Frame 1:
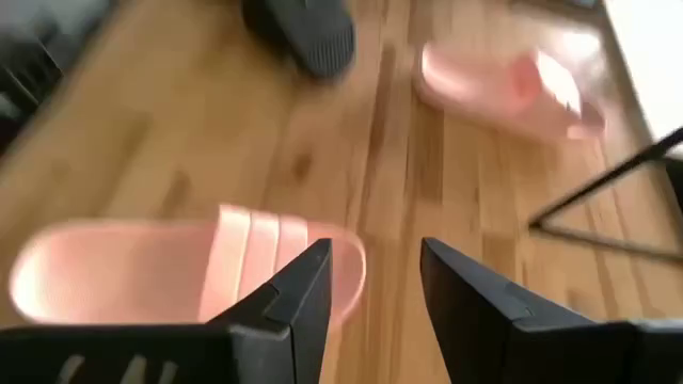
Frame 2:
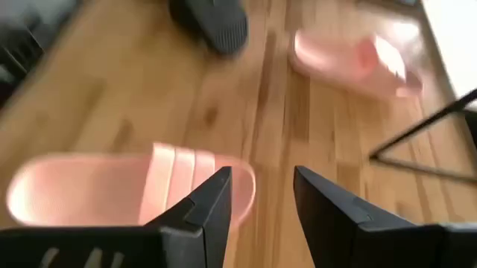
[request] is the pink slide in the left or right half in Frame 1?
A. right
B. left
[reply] B.
